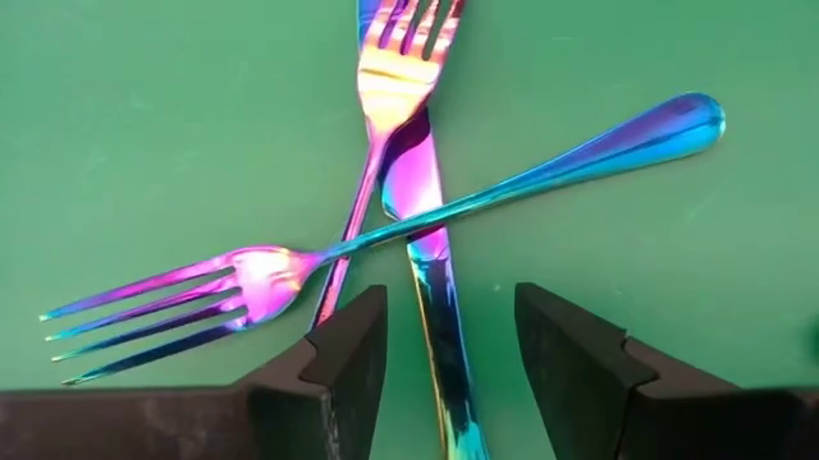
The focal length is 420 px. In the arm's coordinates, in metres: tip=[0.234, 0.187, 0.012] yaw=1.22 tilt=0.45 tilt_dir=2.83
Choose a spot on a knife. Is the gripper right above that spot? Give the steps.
Knife: at (429, 243)
Spot straight below the gripper: (446, 302)
Error right in the picture ≈ -0.005 m
Error up in the picture ≈ 0.019 m
Picture right, in the arm's axes = (cos(yaw), sin(yaw)) = (cos(1.22), sin(1.22)) = (0.344, 0.939)
Picture up, in the arm's axes = (-sin(yaw), cos(yaw)) = (-0.939, 0.344)
Move = error right × picture right + error up × picture up = -0.005 × (0.344, 0.939) + 0.019 × (-0.939, 0.344) = (-0.020, 0.002) m
New position = tip + move = (0.234, 0.187) + (-0.020, 0.002) = (0.214, 0.189) m
Length of the move = √((-0.020)² + 0.002²) = 0.02010 m
Lined up (within 0.02 m)? 0.02010 ≥ 0.02, so no
